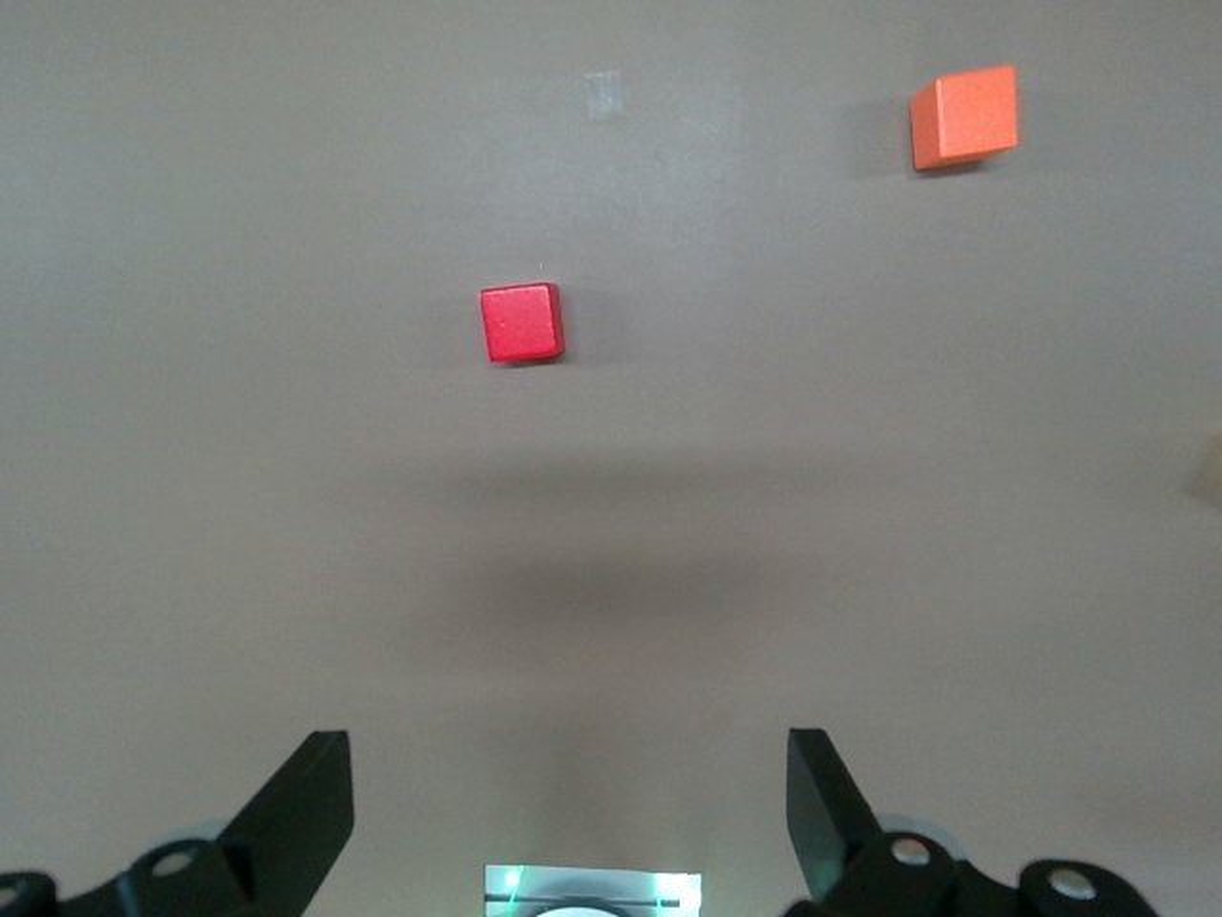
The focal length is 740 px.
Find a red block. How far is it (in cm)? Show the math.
Location: (524, 329)
Endpoints: (518, 285), (527, 359)
Size in pixels = sqrt((527 - 518)^2 + (359 - 285)^2) = 75 px
Actual size: about 5.0 cm
Depth = focal length * actual size / size in pixels = 740 * 5.0 / 75 = 49.3 cm
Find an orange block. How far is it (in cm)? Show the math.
Location: (965, 115)
Endpoints: (957, 73), (972, 159)
Size in pixels = sqrt((972 - 957)^2 + (159 - 73)^2) = 87 px
Actual size: about 5.4 cm
Depth = focal length * actual size / size in pixels = 740 * 5.4 / 87 = 45.9 cm
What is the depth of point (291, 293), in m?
0.550
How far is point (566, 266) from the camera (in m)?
0.540
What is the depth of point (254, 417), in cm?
57.3
